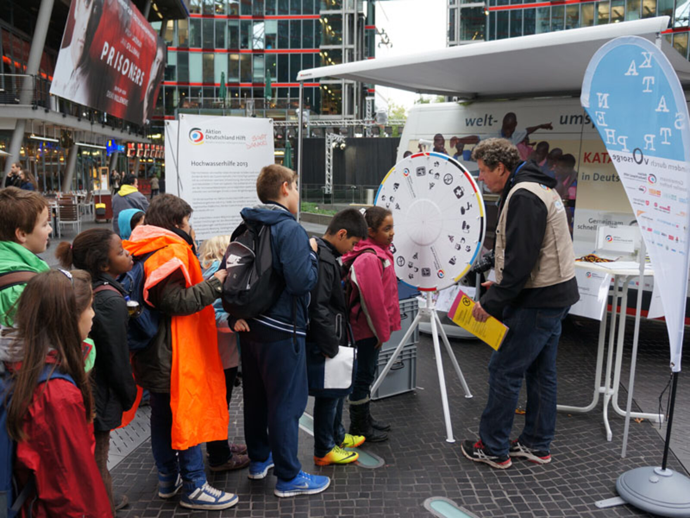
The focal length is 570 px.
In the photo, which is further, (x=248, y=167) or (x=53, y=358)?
(x=248, y=167)

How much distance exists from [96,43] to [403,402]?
16495 millimetres

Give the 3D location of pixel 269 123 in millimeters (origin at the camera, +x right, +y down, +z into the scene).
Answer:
(-895, -1613, 6742)

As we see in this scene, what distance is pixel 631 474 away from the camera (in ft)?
11.4

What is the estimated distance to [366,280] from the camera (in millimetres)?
3777

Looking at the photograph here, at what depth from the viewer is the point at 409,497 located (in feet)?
11.2

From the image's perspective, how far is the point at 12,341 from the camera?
1.95 metres

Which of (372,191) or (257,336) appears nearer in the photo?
(257,336)

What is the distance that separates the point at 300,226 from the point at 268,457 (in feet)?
5.18

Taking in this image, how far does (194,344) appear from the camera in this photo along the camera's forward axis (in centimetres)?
318

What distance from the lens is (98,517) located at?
1.99m

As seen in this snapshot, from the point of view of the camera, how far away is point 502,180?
3.74 m

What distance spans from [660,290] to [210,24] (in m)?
57.0

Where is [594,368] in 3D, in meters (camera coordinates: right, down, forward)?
(2.52, 1.11, 5.72)

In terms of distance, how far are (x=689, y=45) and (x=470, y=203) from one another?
4530cm

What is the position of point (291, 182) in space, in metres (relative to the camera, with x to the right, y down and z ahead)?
(-0.31, -0.44, 3.25)

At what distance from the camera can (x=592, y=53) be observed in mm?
4609

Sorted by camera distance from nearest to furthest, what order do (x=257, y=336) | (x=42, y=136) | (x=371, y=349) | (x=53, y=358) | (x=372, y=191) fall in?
1. (x=53, y=358)
2. (x=257, y=336)
3. (x=371, y=349)
4. (x=372, y=191)
5. (x=42, y=136)

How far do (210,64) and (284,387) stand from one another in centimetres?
5579

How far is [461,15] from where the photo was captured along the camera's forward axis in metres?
48.5

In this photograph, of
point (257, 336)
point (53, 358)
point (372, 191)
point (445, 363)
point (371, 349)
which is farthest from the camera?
point (372, 191)

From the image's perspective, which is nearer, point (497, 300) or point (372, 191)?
point (497, 300)

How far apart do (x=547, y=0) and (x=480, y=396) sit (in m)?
44.9
